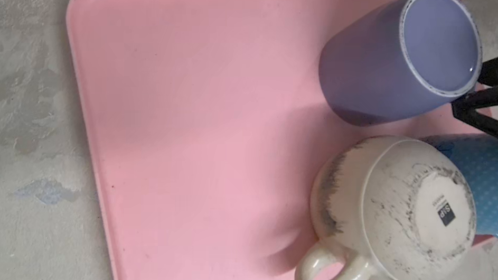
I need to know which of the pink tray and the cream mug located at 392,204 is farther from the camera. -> pink tray
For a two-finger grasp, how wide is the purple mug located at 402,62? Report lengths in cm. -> 7.9
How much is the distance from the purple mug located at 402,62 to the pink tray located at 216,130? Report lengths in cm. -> 14.0
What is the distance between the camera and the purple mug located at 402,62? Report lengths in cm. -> 23.8
